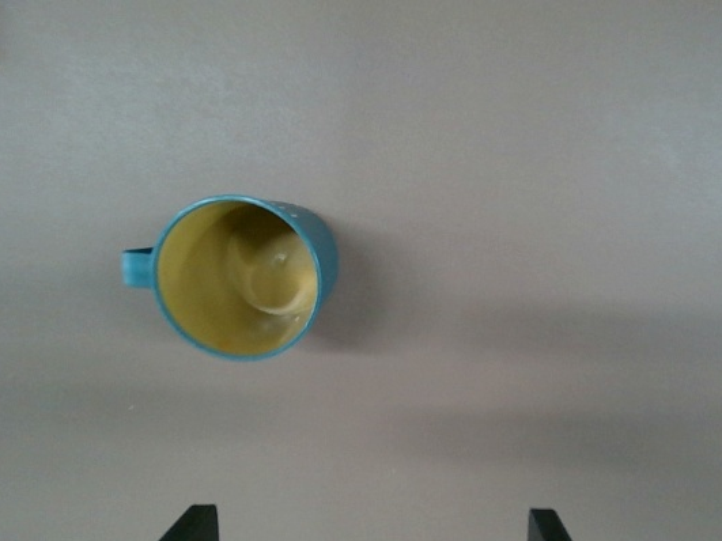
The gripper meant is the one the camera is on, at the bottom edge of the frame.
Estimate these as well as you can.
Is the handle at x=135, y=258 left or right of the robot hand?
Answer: left
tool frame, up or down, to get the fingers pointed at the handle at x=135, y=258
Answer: up
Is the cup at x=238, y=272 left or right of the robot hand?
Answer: left
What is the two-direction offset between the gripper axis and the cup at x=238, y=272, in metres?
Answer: left: 0.103 metres / up: 0.075 metres
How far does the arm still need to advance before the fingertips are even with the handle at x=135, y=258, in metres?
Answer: about 0.118 metres
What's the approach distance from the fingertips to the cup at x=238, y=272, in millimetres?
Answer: about 197 millimetres
